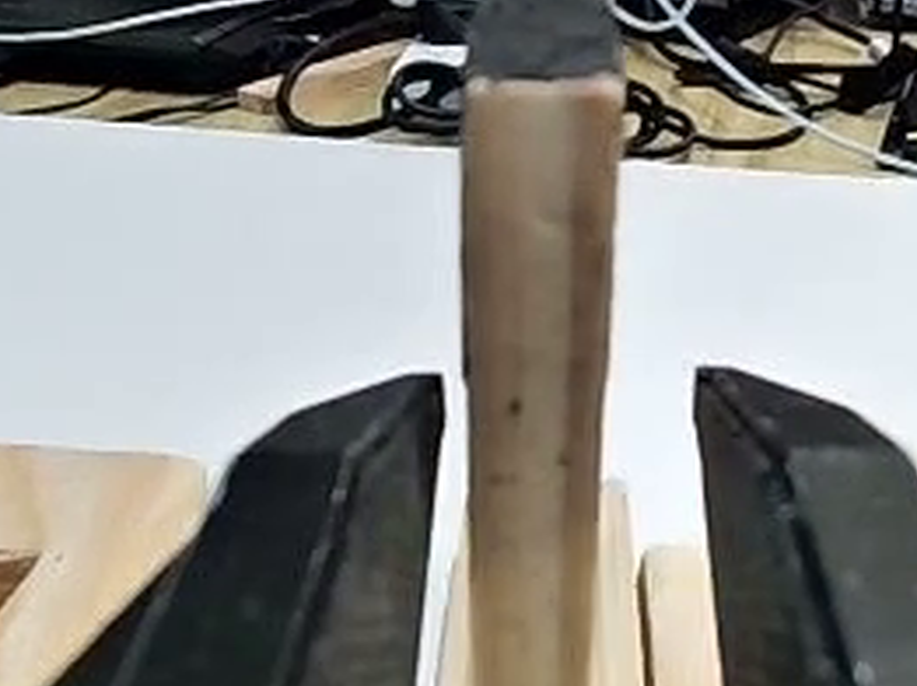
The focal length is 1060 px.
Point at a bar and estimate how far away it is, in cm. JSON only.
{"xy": [540, 183], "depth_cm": 7.9}
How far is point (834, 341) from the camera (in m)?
0.326
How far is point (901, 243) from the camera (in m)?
0.389
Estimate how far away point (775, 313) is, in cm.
34.1
